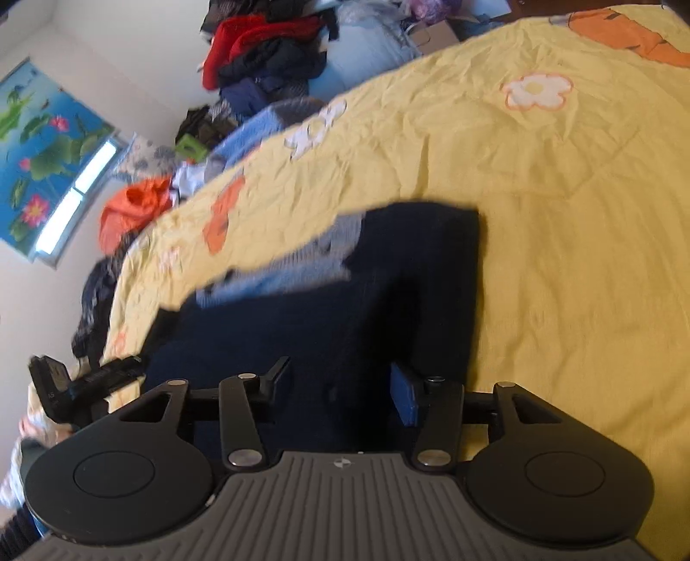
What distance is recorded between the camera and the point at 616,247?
115 millimetres

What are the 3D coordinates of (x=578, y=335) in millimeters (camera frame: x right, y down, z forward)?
(107, 21, 115)

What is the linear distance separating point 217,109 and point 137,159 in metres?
0.867

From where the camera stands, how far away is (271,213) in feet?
1.194

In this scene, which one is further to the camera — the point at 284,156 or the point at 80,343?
the point at 80,343

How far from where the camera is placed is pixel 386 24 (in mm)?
1144

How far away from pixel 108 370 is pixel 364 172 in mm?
359

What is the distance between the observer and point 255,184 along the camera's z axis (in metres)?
0.433

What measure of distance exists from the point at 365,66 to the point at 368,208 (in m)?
1.383

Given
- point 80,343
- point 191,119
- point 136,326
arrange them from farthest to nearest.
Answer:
point 191,119 > point 80,343 > point 136,326

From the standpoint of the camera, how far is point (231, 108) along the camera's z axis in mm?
1335

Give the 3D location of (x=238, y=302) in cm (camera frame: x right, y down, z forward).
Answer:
(-9.6, 1.3, 29.1)

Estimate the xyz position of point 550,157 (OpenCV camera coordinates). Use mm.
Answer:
(134, -84, 161)

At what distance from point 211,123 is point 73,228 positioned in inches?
52.50

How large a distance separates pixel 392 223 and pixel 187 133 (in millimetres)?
2551

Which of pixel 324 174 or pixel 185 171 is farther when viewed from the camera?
pixel 185 171

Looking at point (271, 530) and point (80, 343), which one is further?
point (80, 343)

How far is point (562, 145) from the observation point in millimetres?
157

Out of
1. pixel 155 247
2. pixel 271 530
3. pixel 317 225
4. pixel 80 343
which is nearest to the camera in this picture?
pixel 271 530

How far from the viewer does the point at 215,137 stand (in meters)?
2.169

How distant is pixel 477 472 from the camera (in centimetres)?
5.0

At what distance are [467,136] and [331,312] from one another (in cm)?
17.0

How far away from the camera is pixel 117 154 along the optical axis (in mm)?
1912
